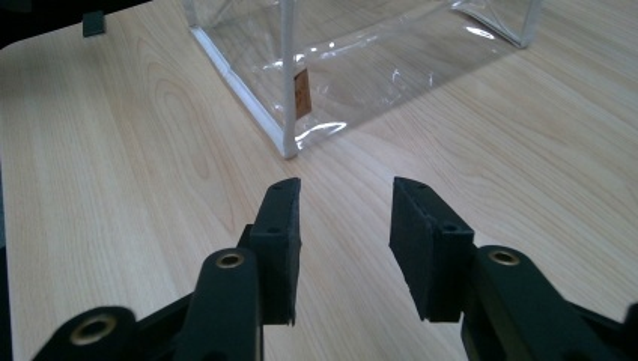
* **more distant: point (328,310) or point (464,146):** point (464,146)
* **measured depth of point (48,81):** 29.4cm
* **point (75,202) distance from lens:** 22.0cm
